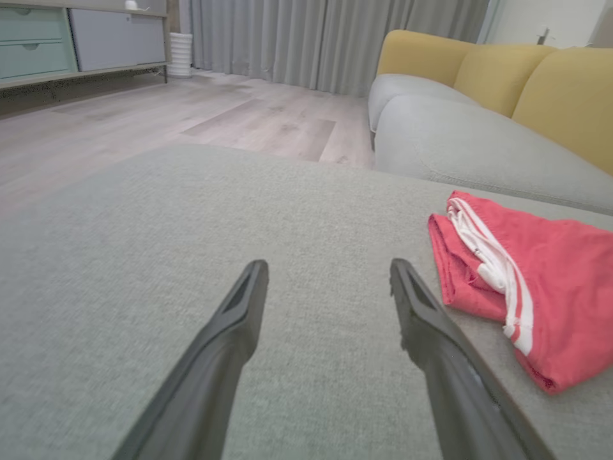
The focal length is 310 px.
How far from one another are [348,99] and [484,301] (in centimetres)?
335.1

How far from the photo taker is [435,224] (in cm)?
28.9

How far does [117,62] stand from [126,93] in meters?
0.19

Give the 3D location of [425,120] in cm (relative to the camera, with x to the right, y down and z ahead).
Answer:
(35.9, -33.0, 93.6)

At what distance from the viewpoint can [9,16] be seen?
1.41 meters

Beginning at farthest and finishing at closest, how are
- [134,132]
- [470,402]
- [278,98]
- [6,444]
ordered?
[278,98] → [134,132] → [6,444] → [470,402]

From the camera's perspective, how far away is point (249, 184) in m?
0.35

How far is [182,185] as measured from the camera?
13.34 inches

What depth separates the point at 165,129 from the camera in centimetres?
167.1

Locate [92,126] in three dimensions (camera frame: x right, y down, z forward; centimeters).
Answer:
(-102.9, -50.1, 157.3)

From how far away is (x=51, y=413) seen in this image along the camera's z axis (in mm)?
145

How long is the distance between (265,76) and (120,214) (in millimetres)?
3666

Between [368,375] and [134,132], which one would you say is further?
[134,132]

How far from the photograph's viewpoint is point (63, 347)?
17.0cm

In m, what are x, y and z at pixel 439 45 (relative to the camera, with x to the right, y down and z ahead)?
(1.026, -1.430, 2.387)

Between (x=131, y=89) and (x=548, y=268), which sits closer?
(x=548, y=268)

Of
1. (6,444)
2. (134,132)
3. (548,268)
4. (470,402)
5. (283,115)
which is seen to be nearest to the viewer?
(470,402)

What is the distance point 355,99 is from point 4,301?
339.2 cm

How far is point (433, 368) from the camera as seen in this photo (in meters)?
0.07

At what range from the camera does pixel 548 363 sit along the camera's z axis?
163 mm

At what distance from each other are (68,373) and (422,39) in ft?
9.65

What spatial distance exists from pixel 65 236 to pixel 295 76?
11.899 ft
